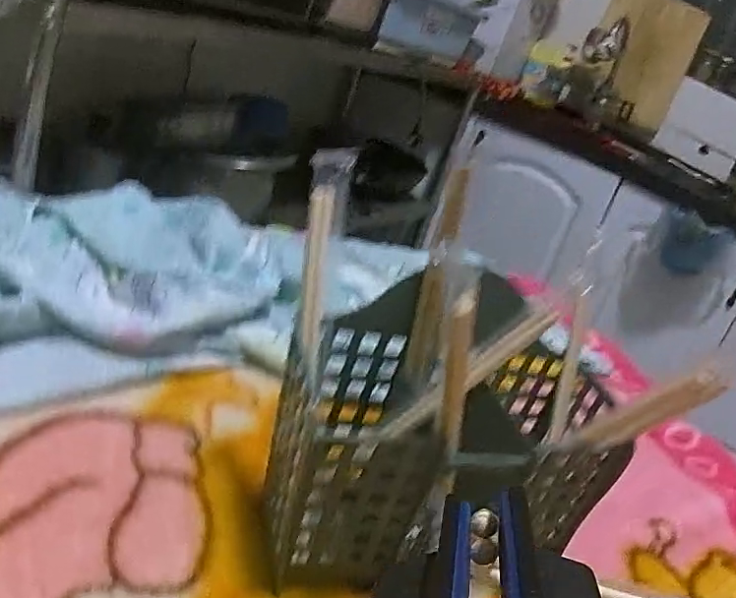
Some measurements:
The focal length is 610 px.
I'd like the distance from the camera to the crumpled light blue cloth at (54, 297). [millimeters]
394 millimeters

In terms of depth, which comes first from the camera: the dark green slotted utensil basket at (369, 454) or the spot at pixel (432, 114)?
the dark green slotted utensil basket at (369, 454)

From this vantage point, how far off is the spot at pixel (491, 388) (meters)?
0.319 meters

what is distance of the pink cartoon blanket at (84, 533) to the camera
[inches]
10.8 inches

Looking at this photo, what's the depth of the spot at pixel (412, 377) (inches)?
12.1 inches

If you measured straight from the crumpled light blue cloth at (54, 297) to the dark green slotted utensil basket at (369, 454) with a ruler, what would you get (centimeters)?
27.8 centimeters

